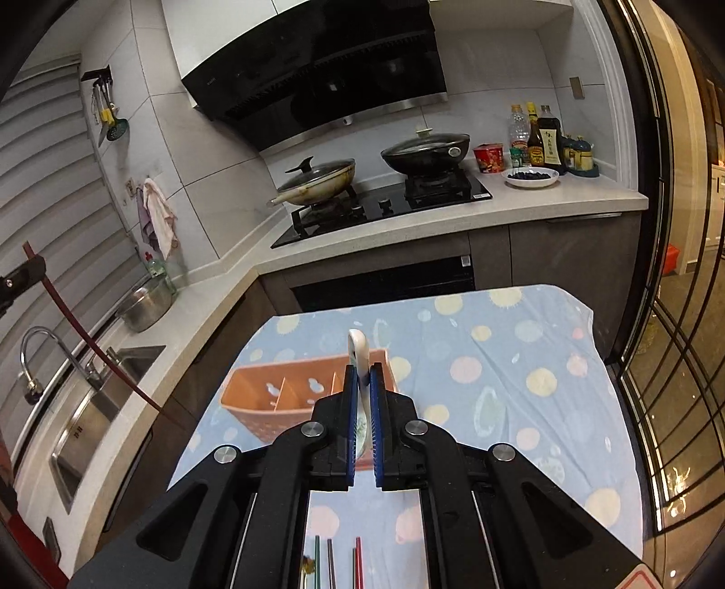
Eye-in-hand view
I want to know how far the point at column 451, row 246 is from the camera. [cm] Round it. I'd say 74 cm.
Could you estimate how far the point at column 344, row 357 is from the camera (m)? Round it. Maybe 0.28 m.
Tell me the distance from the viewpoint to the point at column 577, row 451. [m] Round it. Its depth is about 0.22 m.
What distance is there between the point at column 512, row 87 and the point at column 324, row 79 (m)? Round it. Best guess: 0.79 m.
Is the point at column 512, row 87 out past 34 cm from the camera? Yes.
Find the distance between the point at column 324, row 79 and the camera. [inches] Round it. Close to 32 in.
